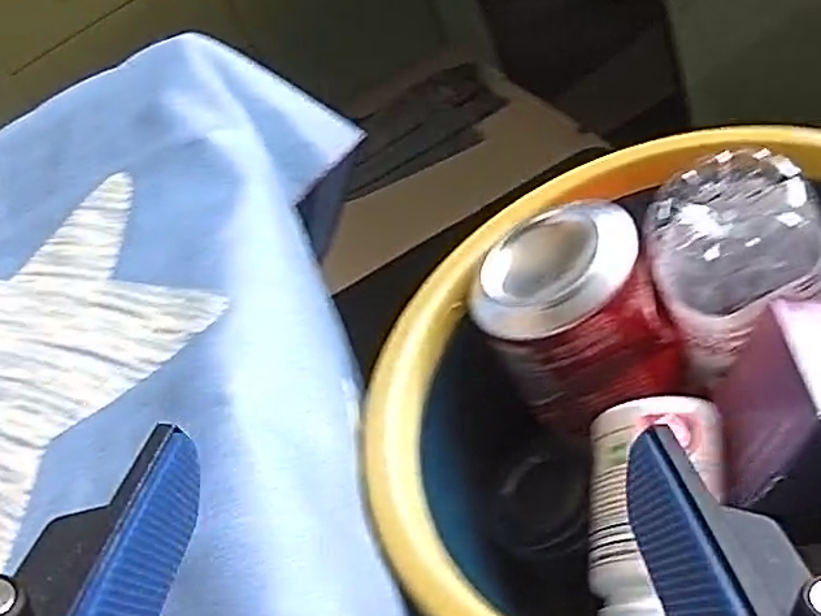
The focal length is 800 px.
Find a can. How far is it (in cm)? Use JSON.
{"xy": [565, 302], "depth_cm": 26.7}
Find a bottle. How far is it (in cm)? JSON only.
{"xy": [739, 231], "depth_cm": 25.3}
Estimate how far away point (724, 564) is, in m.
0.082
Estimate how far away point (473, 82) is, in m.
1.772
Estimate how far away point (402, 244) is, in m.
1.443
